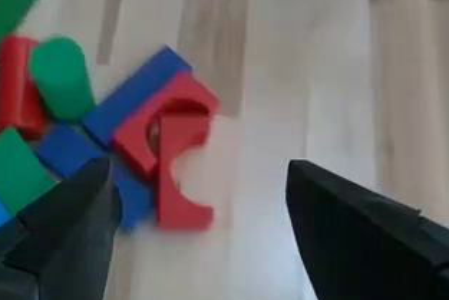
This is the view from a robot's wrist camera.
1. How far from the camera would you say the red curved block near (184, 96) is?
274mm.
2. What's the grasp width for the green cylinder near (59, 73)?
27mm.
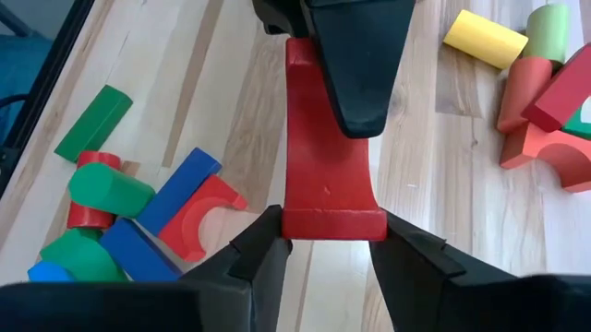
3. How far from the camera would you say the small blue block near (199, 165) is?
245mm.
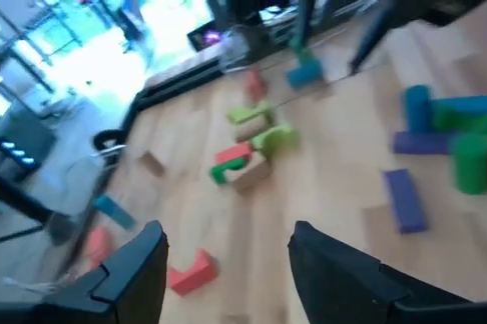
4. How far from the camera would you say the red block near (239, 150) is?
507mm.
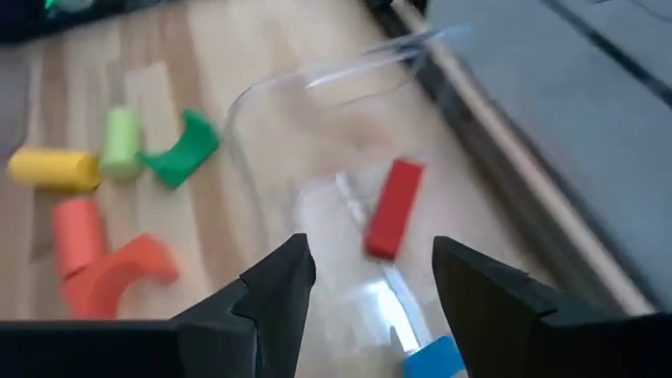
5. How far from the camera would you say the red bar near (383, 237) is?
240mm.
